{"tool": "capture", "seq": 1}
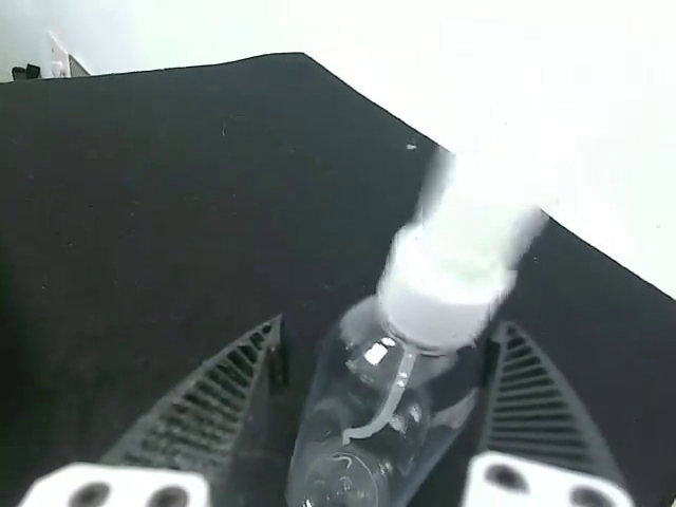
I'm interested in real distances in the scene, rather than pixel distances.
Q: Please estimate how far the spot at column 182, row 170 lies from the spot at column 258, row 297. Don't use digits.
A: One hundred five millimetres.
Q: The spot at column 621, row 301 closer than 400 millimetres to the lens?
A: Yes.
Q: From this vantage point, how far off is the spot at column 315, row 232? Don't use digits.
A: Two hundred sixty-two millimetres.
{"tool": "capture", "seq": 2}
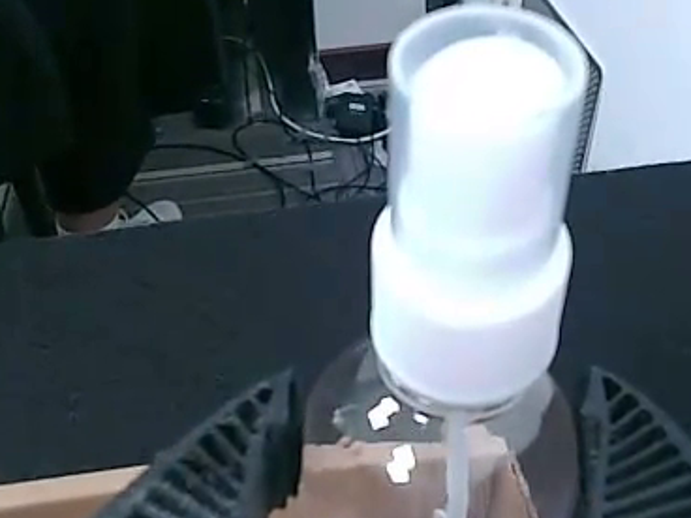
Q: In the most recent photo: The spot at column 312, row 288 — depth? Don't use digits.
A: Two hundred sixty millimetres.
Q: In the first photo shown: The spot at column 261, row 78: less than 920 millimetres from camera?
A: Yes.
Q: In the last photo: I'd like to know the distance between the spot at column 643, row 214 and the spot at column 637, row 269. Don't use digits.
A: Twenty-four millimetres.
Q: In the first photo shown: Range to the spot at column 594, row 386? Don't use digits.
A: Two hundred thirty millimetres.
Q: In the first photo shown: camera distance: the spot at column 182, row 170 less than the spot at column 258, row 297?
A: No.
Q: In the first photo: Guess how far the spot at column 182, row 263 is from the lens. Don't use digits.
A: Two hundred thirty millimetres.
